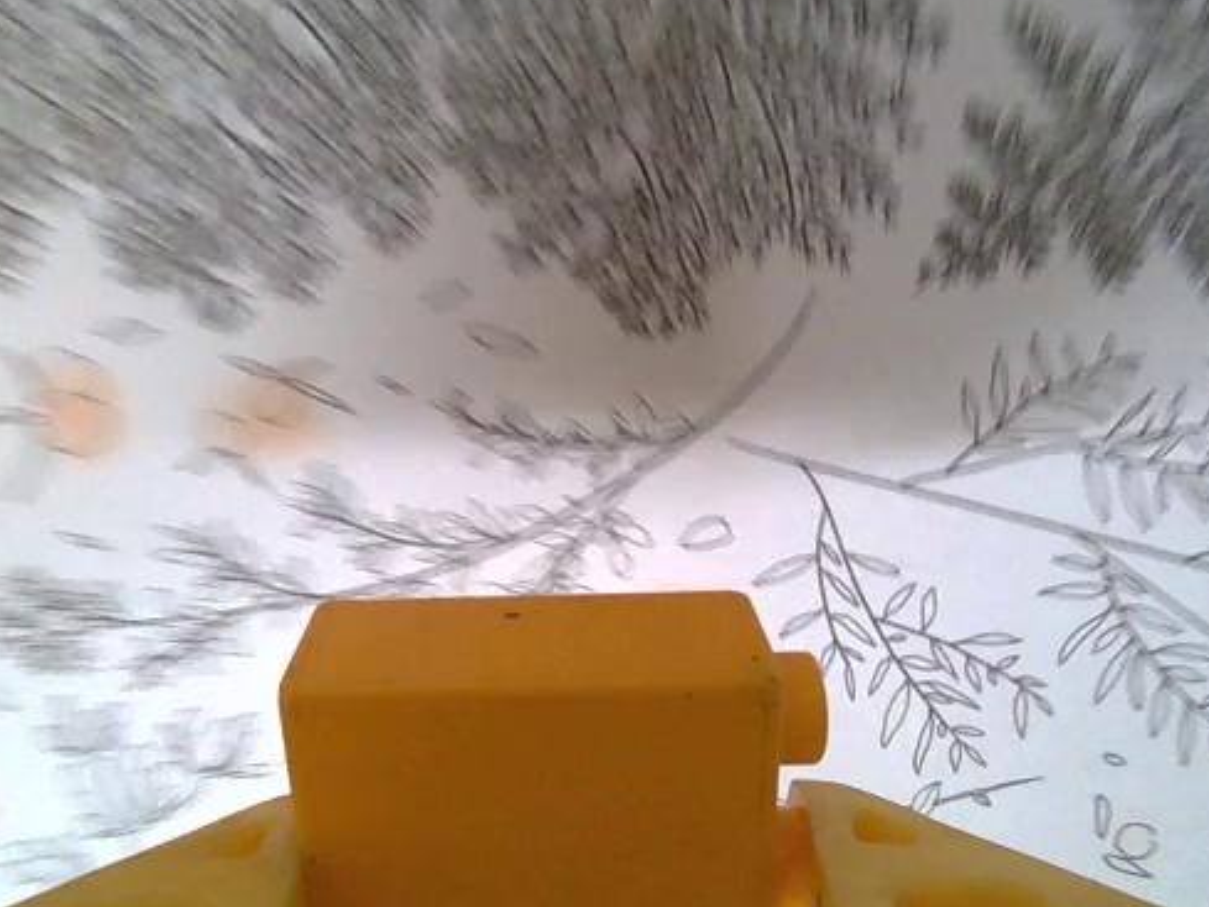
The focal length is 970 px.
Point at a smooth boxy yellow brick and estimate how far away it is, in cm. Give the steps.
Position in the image: (537, 777)
Opposite edges: (294, 802), (774, 790)
Size in pixels = sqrt((774 - 294)**2 + (802 - 790)**2) = 480 px
Actual size ~ 3.9 cm
Distance from the camera = focal length * actual size / size in pixels = 970 * 3.9 / 480 = 7.9 cm
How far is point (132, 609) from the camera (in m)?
0.145
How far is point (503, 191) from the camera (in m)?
0.127
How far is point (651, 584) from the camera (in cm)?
13.8
